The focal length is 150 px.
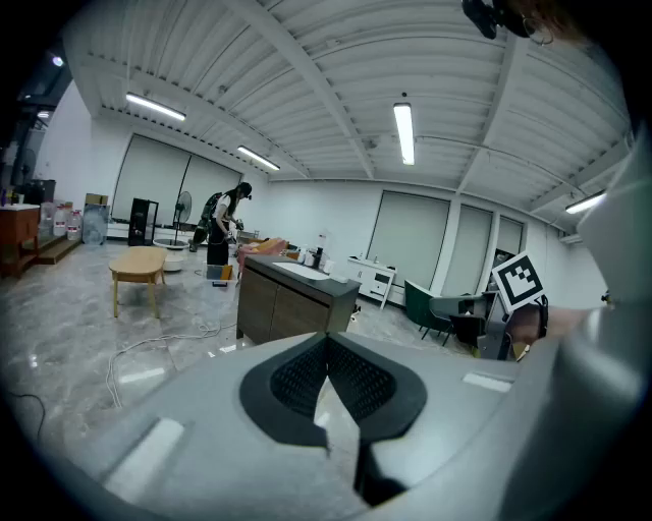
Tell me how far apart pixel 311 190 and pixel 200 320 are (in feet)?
13.50

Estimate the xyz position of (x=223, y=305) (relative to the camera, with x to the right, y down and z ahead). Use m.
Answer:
(-1.179, 0.542, 1.549)

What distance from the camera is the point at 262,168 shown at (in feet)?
14.50

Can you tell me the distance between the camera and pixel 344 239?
3759mm

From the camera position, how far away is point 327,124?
2021 mm

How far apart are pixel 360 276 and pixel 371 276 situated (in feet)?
0.75

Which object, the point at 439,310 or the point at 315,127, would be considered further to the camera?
the point at 315,127

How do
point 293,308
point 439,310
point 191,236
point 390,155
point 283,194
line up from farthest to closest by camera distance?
1. point 283,194
2. point 191,236
3. point 390,155
4. point 293,308
5. point 439,310

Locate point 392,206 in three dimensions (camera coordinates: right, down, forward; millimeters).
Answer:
(1580, -1254, 3350)

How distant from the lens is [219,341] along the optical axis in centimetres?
102.7

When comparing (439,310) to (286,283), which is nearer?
(439,310)

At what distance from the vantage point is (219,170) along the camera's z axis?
3.60 m

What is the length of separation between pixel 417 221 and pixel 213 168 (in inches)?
218.17

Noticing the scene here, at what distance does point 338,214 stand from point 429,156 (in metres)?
2.40

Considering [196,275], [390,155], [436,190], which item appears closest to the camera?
[196,275]

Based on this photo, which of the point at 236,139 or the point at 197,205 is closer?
the point at 236,139

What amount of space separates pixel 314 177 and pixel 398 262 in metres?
3.17

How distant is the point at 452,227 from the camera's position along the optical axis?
266.8 cm

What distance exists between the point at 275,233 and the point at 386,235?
333.3cm

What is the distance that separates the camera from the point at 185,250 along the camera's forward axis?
3.06 metres

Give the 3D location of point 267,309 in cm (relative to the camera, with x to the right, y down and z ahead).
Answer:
(-38.1, 33.4, 94.5)

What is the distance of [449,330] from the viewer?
2.08m

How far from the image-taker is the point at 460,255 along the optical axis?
8.706 ft
